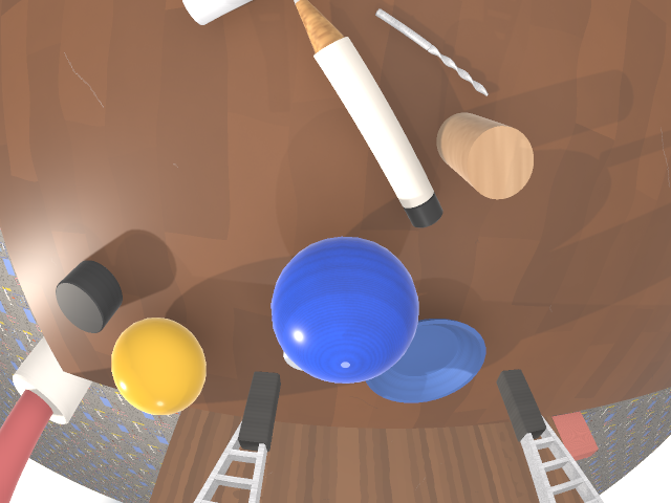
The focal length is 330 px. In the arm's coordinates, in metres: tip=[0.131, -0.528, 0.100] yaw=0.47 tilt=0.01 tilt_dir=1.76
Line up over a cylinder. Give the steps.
Cylinder: at (485, 154)
Going straight down, the gripper lands at: (390, 350)
Error right in the picture ≈ 0.029 m
Error up in the picture ≈ 0.073 m
Picture right, in the arm's axes = (cos(yaw), sin(yaw)) = (cos(0.47), sin(0.47)) = (0.892, 0.453)
Picture up, in the arm's axes = (-sin(yaw), cos(yaw)) = (-0.453, 0.892)
Move = error right · picture right + error up · picture up = 0.029 · (0.892, 0.453) + 0.073 · (-0.453, 0.892) = (-0.007, 0.078) m
Target = tip + move = (0.131, -0.528) + (-0.007, 0.078) = (0.124, -0.450) m
Distance to move = √((-0.007)² + 0.078²) = 0.078 m
Already lined up (within 0.02 m)? 0.078 ≥ 0.02, so no
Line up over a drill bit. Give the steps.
Drill bit: at (428, 47)
Going straight down, the gripper lands at: (390, 350)
Error right in the picture ≈ 0.014 m
Error up in the picture ≈ 0.112 m
Picture right, in the arm's axes = (cos(yaw), sin(yaw)) = (cos(0.47), sin(0.47)) = (0.892, 0.453)
Picture up, in the arm's axes = (-sin(yaw), cos(yaw)) = (-0.453, 0.892)
Move = error right · picture right + error up · picture up = 0.014 · (0.892, 0.453) + 0.112 · (-0.453, 0.892) = (-0.038, 0.106) m
Target = tip + move = (0.131, -0.528) + (-0.038, 0.106) = (0.093, -0.422) m
Distance to move = √((-0.038)² + 0.106²) = 0.113 m
Already lined up (within 0.02 m)? 0.113 ≥ 0.02, so no
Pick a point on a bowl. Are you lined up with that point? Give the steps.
Bowl: at (433, 363)
Going straight down, the gripper lands at: (390, 350)
Error right in the picture ≈ 0.045 m
Error up in the picture ≈ -0.073 m
Picture right, in the arm's axes = (cos(yaw), sin(yaw)) = (cos(0.47), sin(0.47)) = (0.892, 0.453)
Picture up, in the arm's axes = (-sin(yaw), cos(yaw)) = (-0.453, 0.892)
Move = error right · picture right + error up · picture up = 0.045 · (0.892, 0.453) + (-0.073) · (-0.453, 0.892) = (0.073, -0.045) m
Target = tip + move = (0.131, -0.528) + (0.073, -0.045) = (0.204, -0.573) m
Distance to move = √(0.073² + (-0.045)²) = 0.086 m
Lined up (within 0.02 m)? 0.086 ≥ 0.02, so no
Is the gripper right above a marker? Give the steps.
Marker: at (371, 116)
Going straight down, the gripper lands at: (390, 350)
Error right in the picture ≈ -0.010 m
Error up in the picture ≈ 0.079 m
Picture right, in the arm's axes = (cos(yaw), sin(yaw)) = (cos(0.47), sin(0.47)) = (0.892, 0.453)
Picture up, in the arm's axes = (-sin(yaw), cos(yaw)) = (-0.453, 0.892)
Move = error right · picture right + error up · picture up = -0.010 · (0.892, 0.453) + 0.079 · (-0.453, 0.892) = (-0.045, 0.066) m
Target = tip + move = (0.131, -0.528) + (-0.045, 0.066) = (0.086, -0.462) m
Distance to move = √((-0.045)² + 0.066²) = 0.080 m
Lined up (within 0.02 m)? 0.080 ≥ 0.02, so no
